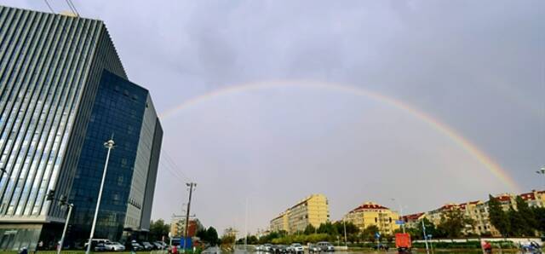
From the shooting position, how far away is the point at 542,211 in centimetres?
6141

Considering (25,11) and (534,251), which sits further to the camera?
(25,11)

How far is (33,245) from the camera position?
51.8 m

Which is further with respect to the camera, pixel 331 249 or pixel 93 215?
pixel 93 215

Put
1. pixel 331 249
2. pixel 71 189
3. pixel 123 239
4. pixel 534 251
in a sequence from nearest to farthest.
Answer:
pixel 534 251 → pixel 331 249 → pixel 71 189 → pixel 123 239

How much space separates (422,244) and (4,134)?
80.5 meters

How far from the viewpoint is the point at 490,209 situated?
2485 inches

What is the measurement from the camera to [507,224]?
195 ft

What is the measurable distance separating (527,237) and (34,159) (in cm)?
9311

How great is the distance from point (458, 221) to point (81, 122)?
80.2 metres

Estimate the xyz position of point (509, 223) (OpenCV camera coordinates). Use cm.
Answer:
(4841, 1973, 5981)

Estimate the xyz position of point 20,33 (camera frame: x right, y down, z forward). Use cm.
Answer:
(-5330, -1975, 6206)

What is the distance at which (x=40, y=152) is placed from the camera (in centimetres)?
5578

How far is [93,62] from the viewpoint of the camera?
6606 cm

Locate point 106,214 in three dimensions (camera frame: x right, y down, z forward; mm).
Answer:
(-39985, 20964, 70375)

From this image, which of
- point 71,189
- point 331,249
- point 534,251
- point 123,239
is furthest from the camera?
point 123,239

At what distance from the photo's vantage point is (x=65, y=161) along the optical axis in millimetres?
58344

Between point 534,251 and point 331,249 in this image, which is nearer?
point 534,251

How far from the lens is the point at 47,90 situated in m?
59.7

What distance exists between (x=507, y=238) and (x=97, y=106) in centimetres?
9183

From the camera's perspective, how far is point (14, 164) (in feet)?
176

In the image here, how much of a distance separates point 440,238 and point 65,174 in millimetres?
85695

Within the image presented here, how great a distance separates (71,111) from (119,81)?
2046 centimetres
